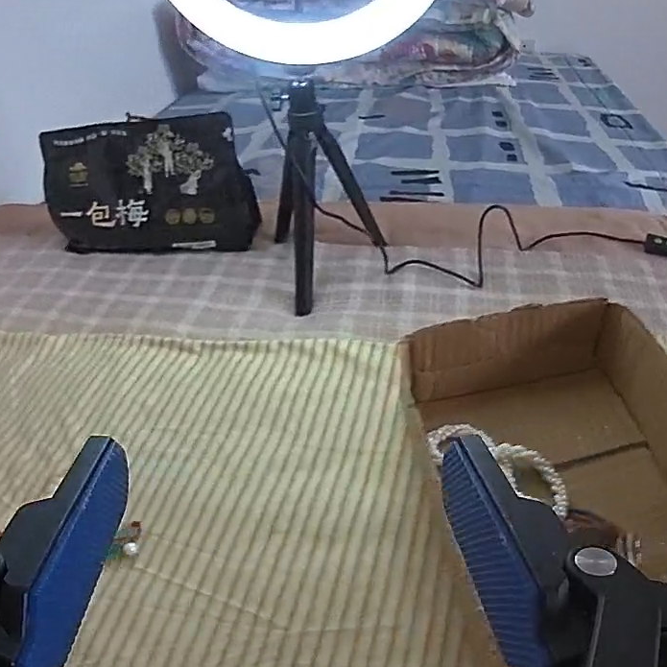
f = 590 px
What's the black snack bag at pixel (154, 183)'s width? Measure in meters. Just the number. 0.143
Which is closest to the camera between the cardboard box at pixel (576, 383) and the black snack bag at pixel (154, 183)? cardboard box
